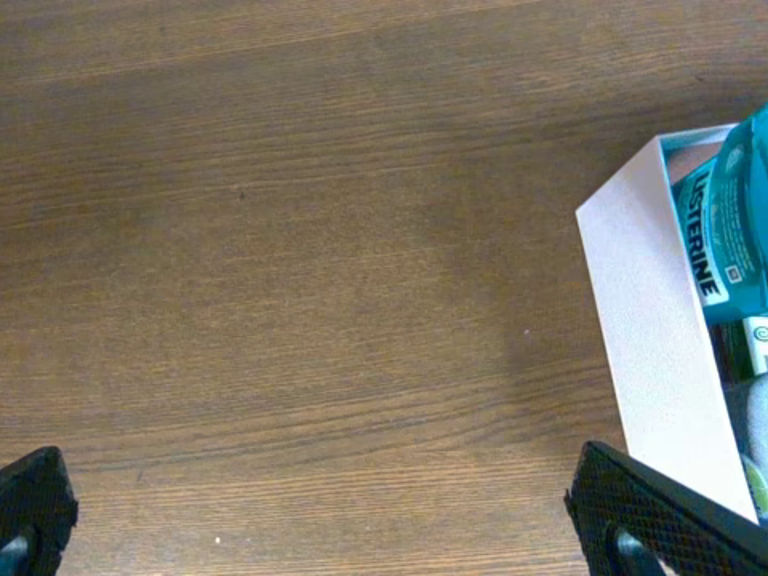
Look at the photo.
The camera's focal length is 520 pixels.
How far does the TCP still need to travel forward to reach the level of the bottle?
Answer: 10.5cm.
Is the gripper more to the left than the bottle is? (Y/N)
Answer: Y.
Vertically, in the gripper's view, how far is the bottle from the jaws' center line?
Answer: Up 2.2cm.
